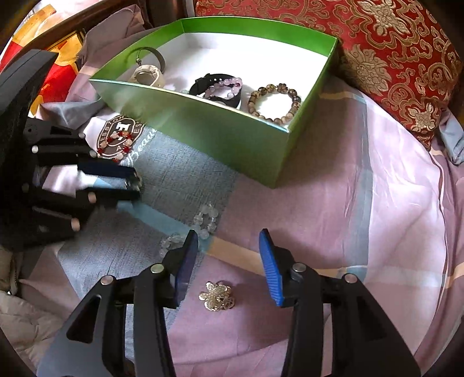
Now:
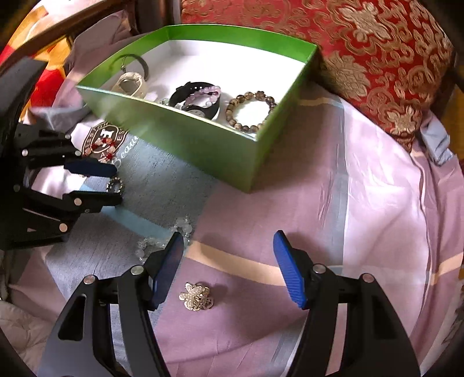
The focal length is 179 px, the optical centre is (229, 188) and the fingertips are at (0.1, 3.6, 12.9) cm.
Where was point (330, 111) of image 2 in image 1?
[352, 106]
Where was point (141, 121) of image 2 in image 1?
[160, 113]
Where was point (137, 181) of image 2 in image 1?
[156, 175]
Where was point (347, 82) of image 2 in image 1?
[368, 77]
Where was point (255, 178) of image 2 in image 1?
[280, 173]
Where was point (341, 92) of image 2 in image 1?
[362, 87]
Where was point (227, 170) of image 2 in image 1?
[252, 164]
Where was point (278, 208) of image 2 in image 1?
[304, 205]
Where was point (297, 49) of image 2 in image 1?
[318, 42]
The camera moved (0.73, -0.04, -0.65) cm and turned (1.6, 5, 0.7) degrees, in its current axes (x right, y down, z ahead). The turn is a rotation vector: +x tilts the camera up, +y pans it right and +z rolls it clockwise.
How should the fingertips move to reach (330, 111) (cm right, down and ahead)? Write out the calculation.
In image 1: (352, 106)
Lens distortion: too large to triangulate
Depth by eye ≈ 17.6 cm
Right of the camera ≈ 12.2 cm
Down from the camera ≈ -9.4 cm
From the fingertips = (right, down, depth) - fingertips = (12.2, -9.4, 17.6) - (0.1, 3.6, 12.9) = (12.1, -13.0, 4.7) cm
Between the fingers? no
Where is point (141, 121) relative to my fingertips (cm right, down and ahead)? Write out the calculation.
In image 1: (160, 113)
Lens distortion: too large to triangulate
Depth by eye ≈ 13.9 cm
Right of the camera ≈ -7.9 cm
Down from the camera ≈ -6.0 cm
From the fingertips = (right, down, depth) - fingertips = (-7.9, -6.0, 13.9) - (0.1, 3.6, 12.9) = (-8.0, -9.6, 1.0) cm
Between the fingers? no
